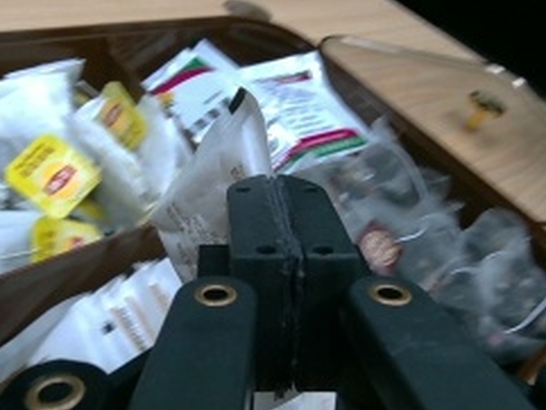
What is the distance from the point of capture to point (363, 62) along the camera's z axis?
493 mm

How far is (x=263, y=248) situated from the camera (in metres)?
0.088

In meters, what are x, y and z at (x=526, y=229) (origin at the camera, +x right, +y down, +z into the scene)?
(0.127, 0.013, 0.256)

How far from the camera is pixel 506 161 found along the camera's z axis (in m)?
0.437

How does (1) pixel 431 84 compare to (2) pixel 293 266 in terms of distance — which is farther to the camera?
(1) pixel 431 84

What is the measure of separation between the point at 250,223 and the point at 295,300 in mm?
19

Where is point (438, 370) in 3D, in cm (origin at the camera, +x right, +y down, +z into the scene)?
(2.1, 2.1, 6.2)

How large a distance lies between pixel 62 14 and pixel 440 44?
42.4 cm

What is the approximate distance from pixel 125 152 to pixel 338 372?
0.160m

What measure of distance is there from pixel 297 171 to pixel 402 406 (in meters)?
0.185

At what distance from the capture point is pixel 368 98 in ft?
1.003

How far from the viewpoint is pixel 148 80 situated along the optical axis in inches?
11.43

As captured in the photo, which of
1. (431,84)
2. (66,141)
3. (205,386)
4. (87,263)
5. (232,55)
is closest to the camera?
(205,386)

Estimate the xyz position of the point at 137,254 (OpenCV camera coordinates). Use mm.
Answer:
(-54, 20, 191)

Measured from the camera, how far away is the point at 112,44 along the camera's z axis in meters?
0.267

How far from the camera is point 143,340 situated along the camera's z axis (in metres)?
0.166

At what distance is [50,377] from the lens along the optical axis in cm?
6.0

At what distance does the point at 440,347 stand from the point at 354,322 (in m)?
0.014

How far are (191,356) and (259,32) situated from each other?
29.7 centimetres

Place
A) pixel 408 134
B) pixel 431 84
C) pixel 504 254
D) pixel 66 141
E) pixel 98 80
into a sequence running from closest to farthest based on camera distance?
1. pixel 66 141
2. pixel 504 254
3. pixel 98 80
4. pixel 408 134
5. pixel 431 84

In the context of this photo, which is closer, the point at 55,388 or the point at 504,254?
the point at 55,388

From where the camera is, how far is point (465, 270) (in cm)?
22.4

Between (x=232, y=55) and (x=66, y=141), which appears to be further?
(x=232, y=55)
